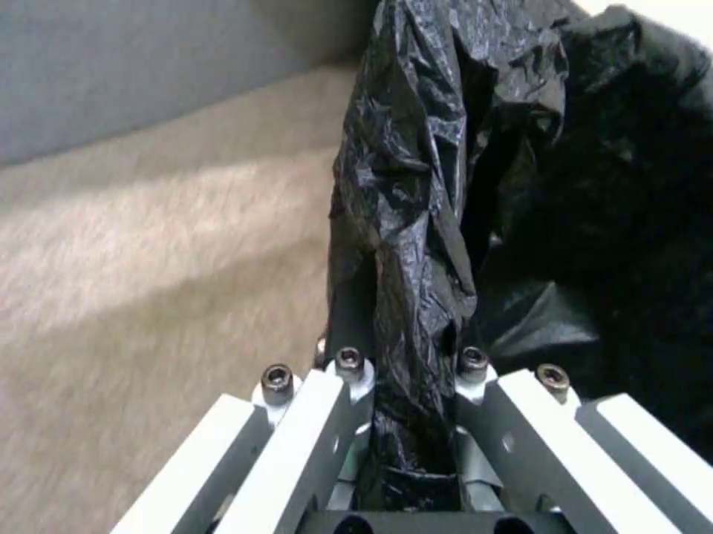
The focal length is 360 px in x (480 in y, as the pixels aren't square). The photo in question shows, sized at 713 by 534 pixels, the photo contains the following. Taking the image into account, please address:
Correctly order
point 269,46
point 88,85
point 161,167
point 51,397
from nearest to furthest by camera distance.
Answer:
point 51,397 < point 88,85 < point 161,167 < point 269,46

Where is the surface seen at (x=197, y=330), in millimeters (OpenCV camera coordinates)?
(-174, 47, 389)

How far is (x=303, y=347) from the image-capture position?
437 millimetres

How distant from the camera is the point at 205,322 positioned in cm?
39.7

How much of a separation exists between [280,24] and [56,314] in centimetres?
40.9

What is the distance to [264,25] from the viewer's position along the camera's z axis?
20.47 inches

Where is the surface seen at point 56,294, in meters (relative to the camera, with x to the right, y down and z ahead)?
(-0.290, 0.016, 0.344)

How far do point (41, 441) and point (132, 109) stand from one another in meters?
0.296

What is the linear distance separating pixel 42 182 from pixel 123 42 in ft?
0.468

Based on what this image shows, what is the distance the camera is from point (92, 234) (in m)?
0.386

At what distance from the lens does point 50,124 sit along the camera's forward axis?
1.250 ft

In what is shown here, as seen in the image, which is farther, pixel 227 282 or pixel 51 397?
pixel 227 282

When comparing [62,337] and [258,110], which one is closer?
[62,337]

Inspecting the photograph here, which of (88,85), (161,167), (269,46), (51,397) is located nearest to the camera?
(51,397)

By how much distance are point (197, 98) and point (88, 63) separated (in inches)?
5.96

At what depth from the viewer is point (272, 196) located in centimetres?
53.0

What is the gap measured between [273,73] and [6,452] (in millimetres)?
506

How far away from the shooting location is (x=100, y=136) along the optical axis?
43.1 centimetres

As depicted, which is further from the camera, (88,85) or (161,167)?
(161,167)

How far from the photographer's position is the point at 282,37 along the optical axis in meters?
0.568

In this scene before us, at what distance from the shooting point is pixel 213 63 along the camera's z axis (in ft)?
1.616

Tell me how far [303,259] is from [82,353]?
255mm

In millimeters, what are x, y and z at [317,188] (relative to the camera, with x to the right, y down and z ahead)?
(-68, -101, 583)
